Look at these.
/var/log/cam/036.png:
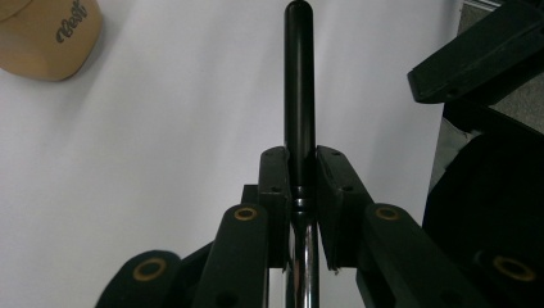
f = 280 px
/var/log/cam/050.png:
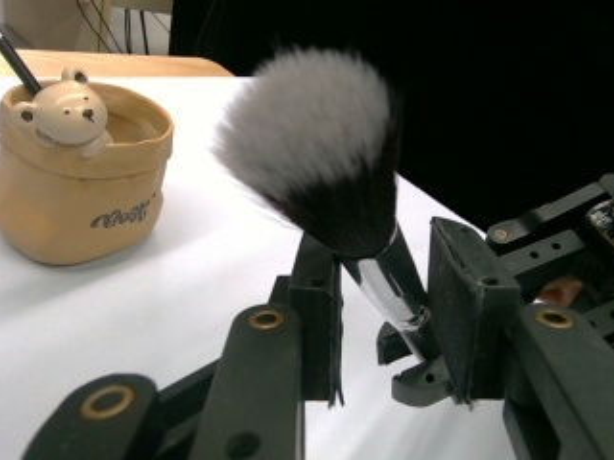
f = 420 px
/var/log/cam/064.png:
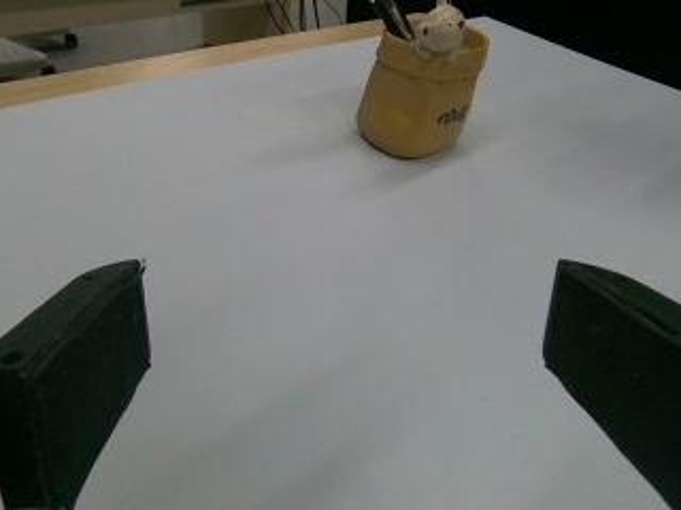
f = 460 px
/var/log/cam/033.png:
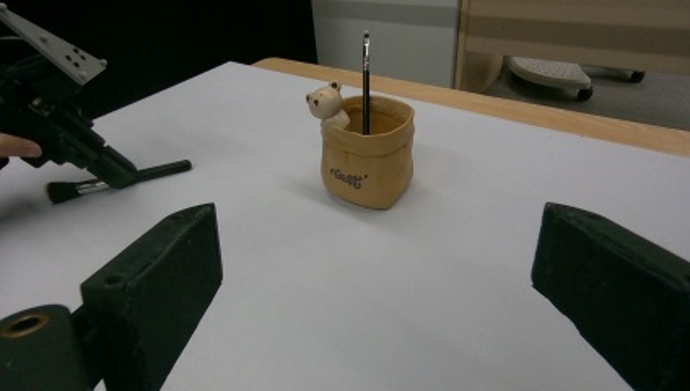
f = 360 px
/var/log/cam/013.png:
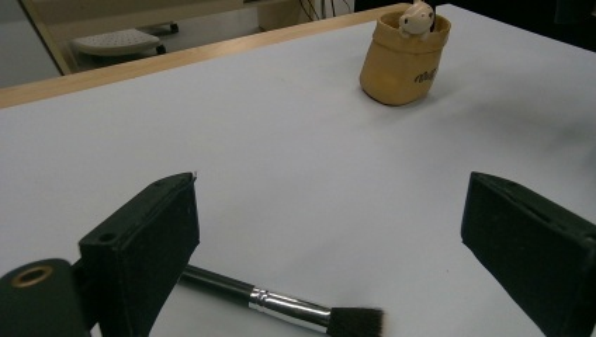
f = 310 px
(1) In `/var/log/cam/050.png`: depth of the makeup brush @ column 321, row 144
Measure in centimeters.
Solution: The camera is 6.6 cm from the makeup brush @ column 321, row 144.
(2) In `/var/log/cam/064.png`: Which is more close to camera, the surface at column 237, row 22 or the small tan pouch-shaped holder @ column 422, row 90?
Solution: The small tan pouch-shaped holder @ column 422, row 90 is closer to the camera.
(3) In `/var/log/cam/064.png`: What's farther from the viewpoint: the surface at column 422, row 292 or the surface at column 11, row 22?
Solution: The surface at column 11, row 22.
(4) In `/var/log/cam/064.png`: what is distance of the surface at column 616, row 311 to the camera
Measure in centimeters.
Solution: Roughly 8.0 cm.
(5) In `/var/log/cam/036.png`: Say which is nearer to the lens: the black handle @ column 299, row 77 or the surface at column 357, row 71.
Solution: The closer one is the black handle @ column 299, row 77.
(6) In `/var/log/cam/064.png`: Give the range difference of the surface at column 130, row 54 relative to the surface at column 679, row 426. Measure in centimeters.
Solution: Roughly 179.1 cm farther from the camera.
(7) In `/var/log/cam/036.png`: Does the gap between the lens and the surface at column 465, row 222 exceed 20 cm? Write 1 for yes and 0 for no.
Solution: 1
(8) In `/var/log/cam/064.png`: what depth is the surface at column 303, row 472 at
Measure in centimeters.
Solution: Looks like 17.2 cm.
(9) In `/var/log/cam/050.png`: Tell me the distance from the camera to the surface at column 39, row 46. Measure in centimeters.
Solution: Around 167.9 cm.
